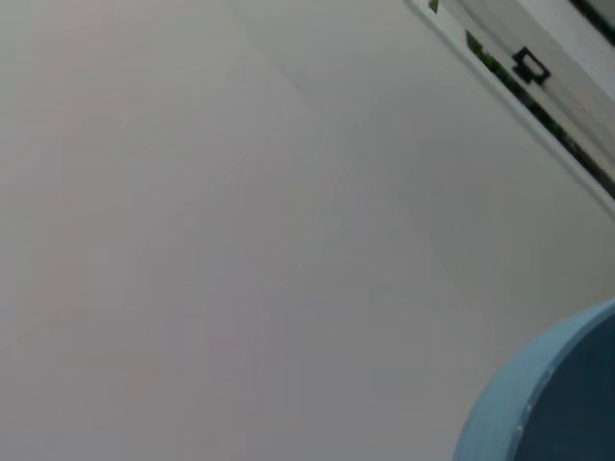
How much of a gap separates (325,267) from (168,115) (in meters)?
0.220

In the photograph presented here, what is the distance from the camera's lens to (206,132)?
60.6 centimetres

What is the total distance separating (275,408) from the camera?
465mm

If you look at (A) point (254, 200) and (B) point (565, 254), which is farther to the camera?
(B) point (565, 254)

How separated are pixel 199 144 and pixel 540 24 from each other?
5.519 feet

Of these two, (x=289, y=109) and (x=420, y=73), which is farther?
(x=420, y=73)

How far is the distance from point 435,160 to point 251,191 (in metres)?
0.318

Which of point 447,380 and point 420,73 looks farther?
point 420,73

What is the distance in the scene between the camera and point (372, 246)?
0.628 metres

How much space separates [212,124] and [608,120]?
160.3 cm

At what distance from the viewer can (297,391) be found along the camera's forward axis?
1.587ft

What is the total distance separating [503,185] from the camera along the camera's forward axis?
0.843 meters

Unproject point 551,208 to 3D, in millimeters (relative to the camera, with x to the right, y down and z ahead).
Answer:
(368, -36, 869)

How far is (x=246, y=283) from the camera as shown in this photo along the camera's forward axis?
51.9 cm

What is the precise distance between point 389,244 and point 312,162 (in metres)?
0.126

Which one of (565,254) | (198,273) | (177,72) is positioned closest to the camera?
(198,273)

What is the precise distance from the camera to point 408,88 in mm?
875

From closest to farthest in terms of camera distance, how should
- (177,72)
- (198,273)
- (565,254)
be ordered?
(198,273), (177,72), (565,254)

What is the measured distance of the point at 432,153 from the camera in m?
0.804

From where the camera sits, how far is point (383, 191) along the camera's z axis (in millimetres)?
696

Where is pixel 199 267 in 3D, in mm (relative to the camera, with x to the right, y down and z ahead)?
(-88, 30, 506)

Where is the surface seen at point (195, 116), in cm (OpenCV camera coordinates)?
(-11.0, -12.1, 61.1)

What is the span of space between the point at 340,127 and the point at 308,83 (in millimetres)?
77
